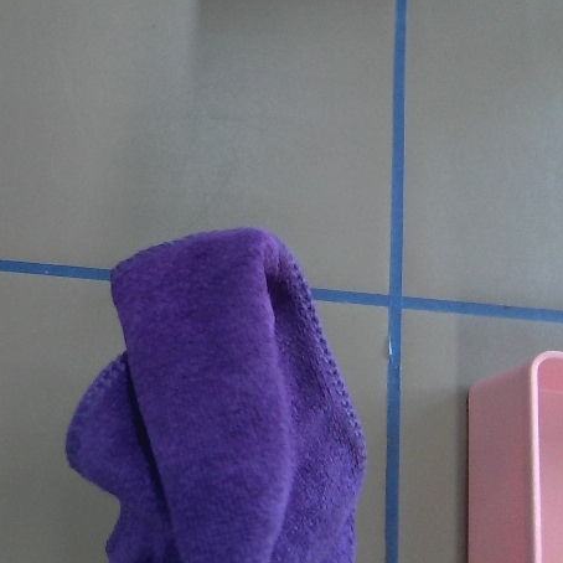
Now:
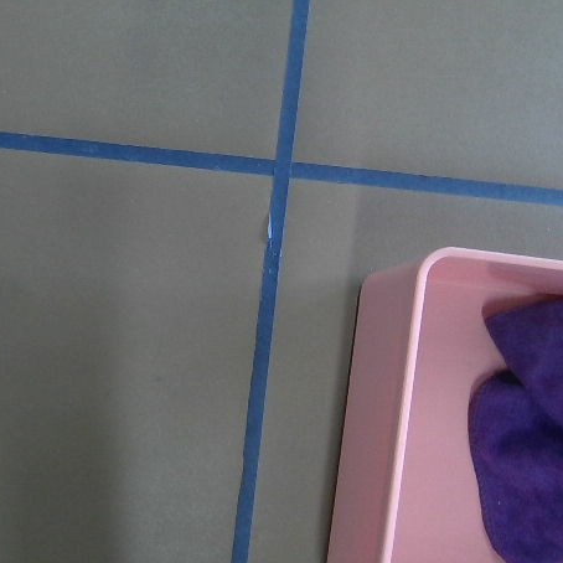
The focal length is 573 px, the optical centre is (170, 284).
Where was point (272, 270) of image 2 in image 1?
[395, 380]
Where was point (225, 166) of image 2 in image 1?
[351, 300]
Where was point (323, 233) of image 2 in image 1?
[432, 351]
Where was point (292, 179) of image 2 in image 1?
[403, 309]
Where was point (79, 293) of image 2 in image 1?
hidden
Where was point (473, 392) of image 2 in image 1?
out of view
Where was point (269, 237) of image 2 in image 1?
[390, 354]
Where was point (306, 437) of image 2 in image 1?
[437, 522]
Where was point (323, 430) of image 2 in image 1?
[450, 516]
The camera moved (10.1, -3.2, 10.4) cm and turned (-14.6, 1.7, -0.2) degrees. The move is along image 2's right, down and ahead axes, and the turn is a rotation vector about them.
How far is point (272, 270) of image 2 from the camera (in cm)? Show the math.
In image 1: (395, 380)
Lens distortion: small
With the camera's turn undone = (395, 380) rotated by (14.6, -1.7, 0.2) degrees = (373, 233)
Shift in x = 373 - 272 = 101 px
Pixels from centre = 373 - 170 = 203 px
Depth = (focal length × move right - pixels from centre × move ahead) / shift = (573 × 10.1 - 203 × 10.4) / 101 = (5787.3 - 2111.2) / 101 = 3676.1 / 101 = 36.4 cm
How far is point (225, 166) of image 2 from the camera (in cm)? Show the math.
In image 1: (351, 300)
Lens distortion: small
With the camera's turn undone = (351, 300) rotated by (14.6, -1.7, 0.2) degrees = (337, 153)
Shift in x = 337 - 225 = 112 px
Pixels from centre = 337 - 170 = 167 px
Depth = (focal length × move right - pixels from centre × move ahead) / shift = (573 × 10.1 - 167 × 10.4) / 112 = (5787.3 - 1736.8) / 112 = 4050.5 / 112 = 36.2 cm
